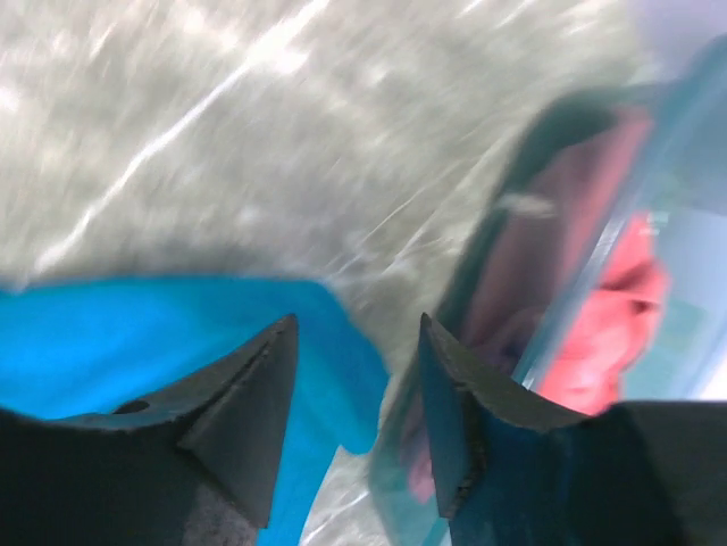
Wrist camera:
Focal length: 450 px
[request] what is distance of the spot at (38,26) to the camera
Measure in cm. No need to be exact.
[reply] 13 cm
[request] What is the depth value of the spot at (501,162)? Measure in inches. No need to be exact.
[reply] 10 in
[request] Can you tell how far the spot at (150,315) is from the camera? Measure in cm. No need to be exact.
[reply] 17 cm
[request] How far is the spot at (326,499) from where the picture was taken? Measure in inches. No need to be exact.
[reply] 11 in
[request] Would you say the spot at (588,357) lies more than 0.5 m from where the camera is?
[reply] no
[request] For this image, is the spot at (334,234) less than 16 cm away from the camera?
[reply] no
